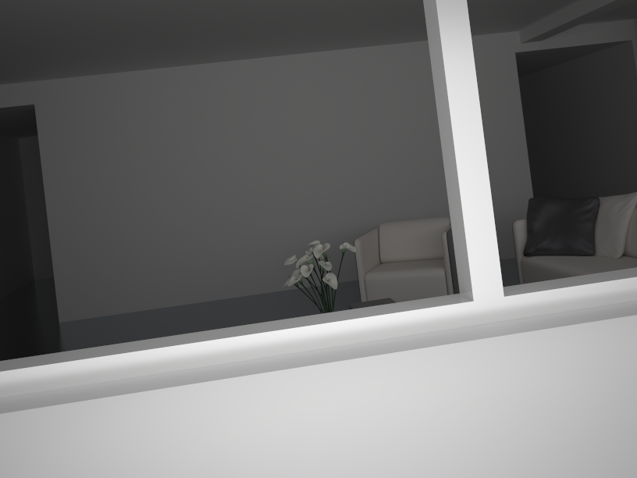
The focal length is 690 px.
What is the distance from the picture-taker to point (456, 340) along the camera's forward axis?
5.41ft

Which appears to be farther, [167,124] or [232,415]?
[167,124]

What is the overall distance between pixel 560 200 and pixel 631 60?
3.33m

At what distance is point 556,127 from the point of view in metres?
9.85

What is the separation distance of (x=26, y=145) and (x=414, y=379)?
33.5ft

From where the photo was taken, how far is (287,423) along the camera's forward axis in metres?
2.06

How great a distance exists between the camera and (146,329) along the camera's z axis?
6.40 m

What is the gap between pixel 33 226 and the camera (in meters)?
11.0

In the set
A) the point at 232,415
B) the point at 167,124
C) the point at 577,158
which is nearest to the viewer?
the point at 232,415

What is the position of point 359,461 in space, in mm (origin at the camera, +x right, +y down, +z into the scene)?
(119, 640, 2096)

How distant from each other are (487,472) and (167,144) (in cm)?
569

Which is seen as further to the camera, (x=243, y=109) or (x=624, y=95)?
(x=624, y=95)

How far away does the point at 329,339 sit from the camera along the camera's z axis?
1726mm

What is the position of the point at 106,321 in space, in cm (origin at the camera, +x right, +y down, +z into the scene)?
(-211, 81, 699)

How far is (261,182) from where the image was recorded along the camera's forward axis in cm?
732

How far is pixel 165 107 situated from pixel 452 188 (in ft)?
19.1

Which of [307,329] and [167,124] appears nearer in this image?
[307,329]

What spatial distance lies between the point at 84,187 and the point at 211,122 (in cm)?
148

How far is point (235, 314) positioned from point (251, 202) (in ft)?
4.35

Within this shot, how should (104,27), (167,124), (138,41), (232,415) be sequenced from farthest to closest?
(167,124) → (138,41) → (104,27) → (232,415)

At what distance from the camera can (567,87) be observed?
30.5ft

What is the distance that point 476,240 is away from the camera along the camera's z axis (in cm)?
174

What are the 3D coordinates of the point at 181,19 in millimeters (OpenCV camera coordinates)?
(-1023, -1630, 4960)
